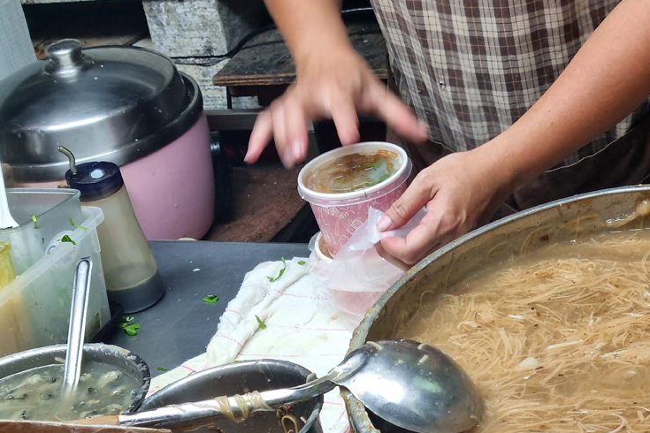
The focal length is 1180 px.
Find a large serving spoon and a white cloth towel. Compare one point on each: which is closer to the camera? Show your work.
Large serving spoon: at (363, 375), depth: about 100.0 cm
White cloth towel: at (279, 332), depth: about 137.5 cm
Depths: 100.0 < 137.5
Closer to the camera: large serving spoon
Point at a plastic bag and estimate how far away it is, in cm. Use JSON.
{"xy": [360, 268], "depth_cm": 127.8}
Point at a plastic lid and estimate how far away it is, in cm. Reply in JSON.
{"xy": [95, 180], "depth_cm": 142.0}
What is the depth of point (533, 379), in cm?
110.3
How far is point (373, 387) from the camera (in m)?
0.997
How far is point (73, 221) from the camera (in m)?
1.384
